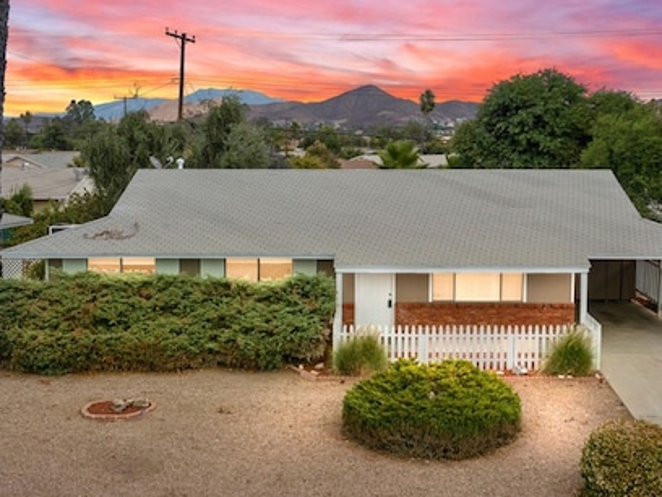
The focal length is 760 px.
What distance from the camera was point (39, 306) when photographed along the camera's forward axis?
54.3ft

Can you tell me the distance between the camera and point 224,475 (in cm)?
1091

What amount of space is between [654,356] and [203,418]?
1038cm

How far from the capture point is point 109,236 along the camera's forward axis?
19.5 meters

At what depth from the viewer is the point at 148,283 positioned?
16.6 metres

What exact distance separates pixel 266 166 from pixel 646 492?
3176 centimetres

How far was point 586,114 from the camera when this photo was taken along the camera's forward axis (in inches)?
1618

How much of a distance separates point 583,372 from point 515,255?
3.13m

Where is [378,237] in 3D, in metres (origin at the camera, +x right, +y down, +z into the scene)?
(1.20, -0.26, 18.96)

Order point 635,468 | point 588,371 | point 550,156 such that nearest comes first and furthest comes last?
point 635,468 < point 588,371 < point 550,156

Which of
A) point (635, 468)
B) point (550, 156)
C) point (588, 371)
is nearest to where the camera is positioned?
point (635, 468)

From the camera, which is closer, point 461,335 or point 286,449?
point 286,449

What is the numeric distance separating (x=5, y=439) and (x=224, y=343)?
488 centimetres

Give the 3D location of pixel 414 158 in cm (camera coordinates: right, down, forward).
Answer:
(425, -457, 3836)

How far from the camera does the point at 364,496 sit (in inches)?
398

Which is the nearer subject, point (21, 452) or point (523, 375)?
point (21, 452)

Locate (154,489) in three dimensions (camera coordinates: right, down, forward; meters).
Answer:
(-2.34, 3.22, 10.46)

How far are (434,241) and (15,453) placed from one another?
1045 cm

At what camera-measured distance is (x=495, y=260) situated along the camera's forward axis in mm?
17238

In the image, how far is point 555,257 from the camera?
17.3 m

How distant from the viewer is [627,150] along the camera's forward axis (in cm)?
2713

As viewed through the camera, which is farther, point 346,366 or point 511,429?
point 346,366

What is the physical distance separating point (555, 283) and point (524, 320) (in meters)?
1.16
